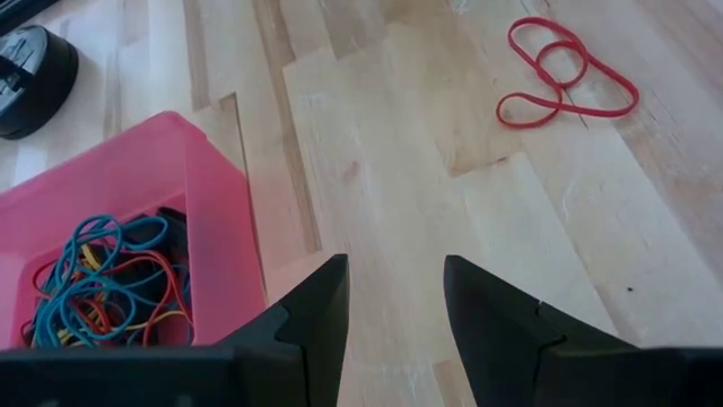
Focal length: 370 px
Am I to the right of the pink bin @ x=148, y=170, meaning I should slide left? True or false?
True

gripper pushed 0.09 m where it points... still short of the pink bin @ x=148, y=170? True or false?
True

